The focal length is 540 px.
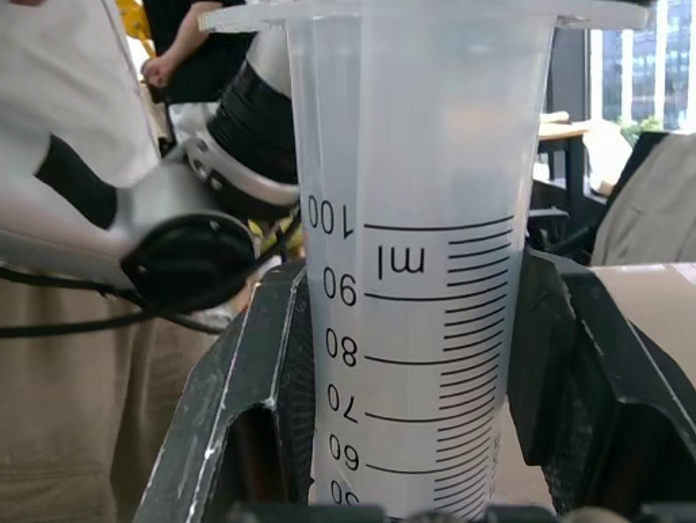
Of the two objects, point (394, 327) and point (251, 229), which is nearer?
point (394, 327)

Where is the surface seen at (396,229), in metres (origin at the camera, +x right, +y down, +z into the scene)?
(0.007, -0.004, 0.073)

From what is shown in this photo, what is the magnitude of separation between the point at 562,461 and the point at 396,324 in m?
0.030

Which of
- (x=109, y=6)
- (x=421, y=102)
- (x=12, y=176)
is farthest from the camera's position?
(x=109, y=6)

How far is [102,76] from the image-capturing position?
50.8 centimetres

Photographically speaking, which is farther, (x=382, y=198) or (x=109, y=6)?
(x=109, y=6)

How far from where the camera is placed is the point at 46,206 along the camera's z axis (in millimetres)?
248

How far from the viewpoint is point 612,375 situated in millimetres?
63

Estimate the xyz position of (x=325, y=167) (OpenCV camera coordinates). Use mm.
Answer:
(-3, -14, 76)

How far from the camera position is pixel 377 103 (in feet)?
0.227

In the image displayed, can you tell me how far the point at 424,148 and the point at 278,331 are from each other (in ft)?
0.104

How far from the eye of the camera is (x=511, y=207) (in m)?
0.077

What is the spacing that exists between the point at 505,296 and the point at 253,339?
0.038 meters

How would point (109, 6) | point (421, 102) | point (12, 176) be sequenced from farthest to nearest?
point (109, 6) → point (12, 176) → point (421, 102)

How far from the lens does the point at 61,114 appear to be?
0.477 meters

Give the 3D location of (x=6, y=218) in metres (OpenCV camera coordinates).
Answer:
(-0.156, -0.020, 0.241)

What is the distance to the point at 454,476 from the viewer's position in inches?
3.68

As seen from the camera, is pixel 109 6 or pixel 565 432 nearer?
pixel 565 432

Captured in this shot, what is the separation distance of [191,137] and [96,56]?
304 mm

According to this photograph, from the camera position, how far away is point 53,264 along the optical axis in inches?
10.53

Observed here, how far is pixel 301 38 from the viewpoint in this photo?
0.073 meters

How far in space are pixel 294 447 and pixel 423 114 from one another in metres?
0.047
